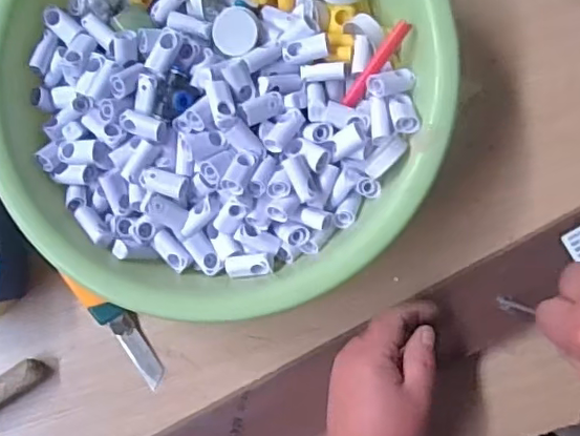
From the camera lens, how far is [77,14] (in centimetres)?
48.5

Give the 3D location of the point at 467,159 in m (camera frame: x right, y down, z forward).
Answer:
(0.148, -0.050, 0.538)

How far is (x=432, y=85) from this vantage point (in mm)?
449

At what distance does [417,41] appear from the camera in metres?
0.458

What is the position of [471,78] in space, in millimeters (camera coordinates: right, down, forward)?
(152, -118, 538)

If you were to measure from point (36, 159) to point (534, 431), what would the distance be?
454mm

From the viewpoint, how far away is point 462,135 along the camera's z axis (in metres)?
0.540

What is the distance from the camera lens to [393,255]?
1.763ft

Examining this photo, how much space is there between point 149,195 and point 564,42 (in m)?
0.365

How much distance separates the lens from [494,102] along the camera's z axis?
536 millimetres

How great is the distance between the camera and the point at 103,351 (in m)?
0.529

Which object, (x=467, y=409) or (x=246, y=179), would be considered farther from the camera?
(x=467, y=409)

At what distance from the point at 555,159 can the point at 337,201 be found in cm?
19.6

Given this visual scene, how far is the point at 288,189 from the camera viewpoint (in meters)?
0.452

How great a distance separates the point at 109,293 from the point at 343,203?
19.3 cm

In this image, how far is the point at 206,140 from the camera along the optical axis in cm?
45.8

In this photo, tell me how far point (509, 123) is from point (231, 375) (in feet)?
1.038

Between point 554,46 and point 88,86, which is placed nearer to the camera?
point 88,86

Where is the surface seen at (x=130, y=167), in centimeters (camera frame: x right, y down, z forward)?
(-12.0, -3.8, 45.5)

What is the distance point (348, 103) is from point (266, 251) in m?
0.127
